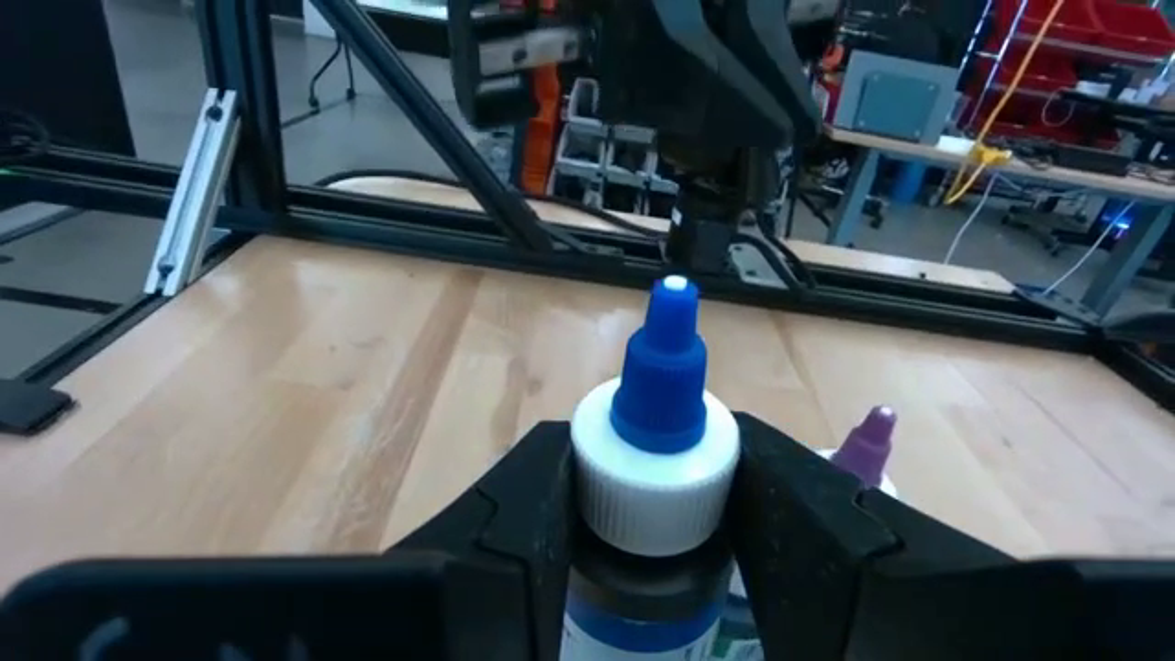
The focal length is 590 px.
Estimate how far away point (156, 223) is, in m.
0.459
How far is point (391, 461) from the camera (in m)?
0.286
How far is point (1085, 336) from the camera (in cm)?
51.3
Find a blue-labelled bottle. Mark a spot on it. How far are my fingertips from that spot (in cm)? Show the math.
Where the fingertips would meet: at (647, 433), depth ≈ 10.9 cm
Blue-labelled bottle: at (654, 428), depth ≈ 8.7 cm
Ahead = object depth - fingertip depth = 8.7 - 10.9 = -2.2 cm
Right of the fingertips ≈ -0.1 cm
Down from the fingertips ≈ -0.4 cm
Total distance = sqrt(ahead^2 + right^2 + down^2) = sqrt((-2.2)^2 + (-0.1)^2 + (-0.4)^2) = 2.2 cm
